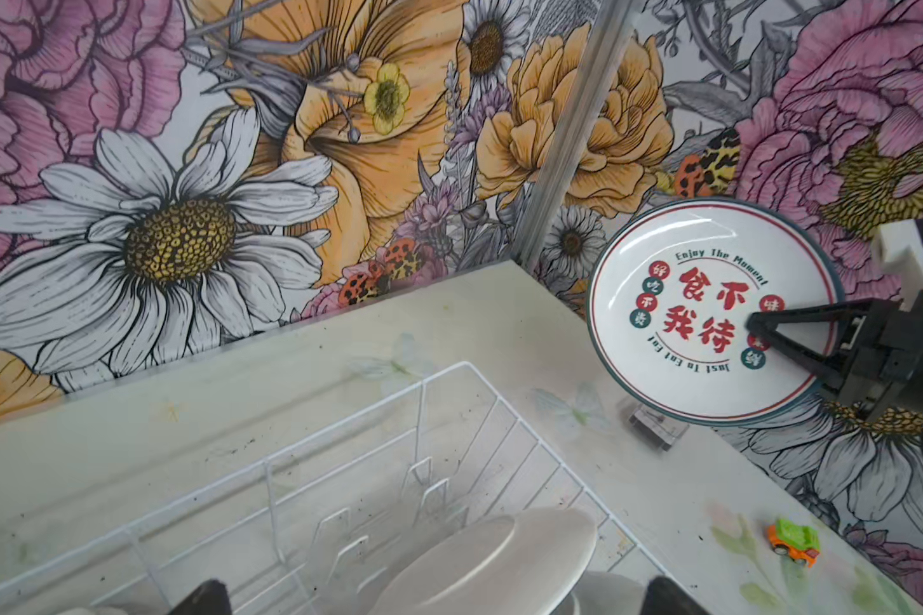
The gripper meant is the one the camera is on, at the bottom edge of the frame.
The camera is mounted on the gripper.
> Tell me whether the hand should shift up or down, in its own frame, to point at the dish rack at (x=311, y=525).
Down.
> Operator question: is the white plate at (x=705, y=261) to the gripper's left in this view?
No.
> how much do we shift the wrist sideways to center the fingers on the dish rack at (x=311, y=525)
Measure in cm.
11.3 cm to the left.
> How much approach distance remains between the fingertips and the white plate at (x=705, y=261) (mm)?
Around 337 mm.
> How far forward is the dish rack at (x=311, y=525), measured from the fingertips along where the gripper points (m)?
Around 0.229 m.
